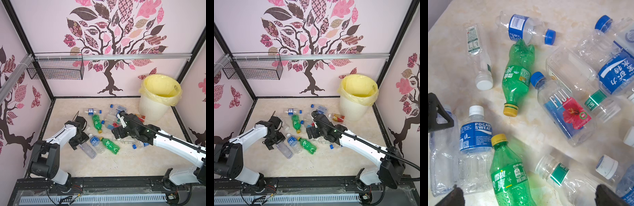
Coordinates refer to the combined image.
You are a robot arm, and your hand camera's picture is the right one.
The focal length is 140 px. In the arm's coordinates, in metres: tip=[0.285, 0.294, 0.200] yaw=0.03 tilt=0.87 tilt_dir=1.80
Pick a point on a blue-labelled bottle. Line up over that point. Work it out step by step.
Blue-labelled bottle: pixel (475, 147)
Going straight down, the gripper lands at: (548, 181)
Gap right in the image ≈ -0.126 m
Gap up in the image ≈ 0.055 m
Image right, in the arm's axes = (cos(yaw), sin(yaw)) = (cos(0.03), sin(0.03)) = (1.000, 0.030)
Image up, in the arm's axes = (-sin(yaw), cos(yaw)) = (-0.030, 1.000)
Move = gap right × image right + gap up × image up = -0.126 × (1.000, 0.030) + 0.055 × (-0.030, 1.000) = (-0.128, 0.051) m
Goal = tip + move = (0.285, 0.294) + (-0.128, 0.051) = (0.157, 0.345) m
Distance to move = √((-0.128)² + 0.051²) = 0.138 m
Lined up before moving (within 0.02 m)? 0.138 ≥ 0.02, so no
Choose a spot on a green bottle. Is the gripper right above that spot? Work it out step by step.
Green bottle: pixel (513, 189)
Going straight down, the gripper lands at: (548, 181)
Gap right in the image ≈ -0.053 m
Gap up in the image ≈ -0.009 m
Image right, in the arm's axes = (cos(yaw), sin(yaw)) = (cos(0.03), sin(0.03)) = (1.000, 0.030)
Image up, in the arm's axes = (-sin(yaw), cos(yaw)) = (-0.030, 1.000)
Move = gap right × image right + gap up × image up = -0.053 × (1.000, 0.030) + (-0.009) × (-0.030, 1.000) = (-0.053, -0.011) m
Goal = tip + move = (0.285, 0.294) + (-0.053, -0.011) = (0.232, 0.283) m
Distance to move = √((-0.053)² + (-0.011)²) = 0.054 m
Lined up (within 0.02 m)? 0.054 ≥ 0.02, so no
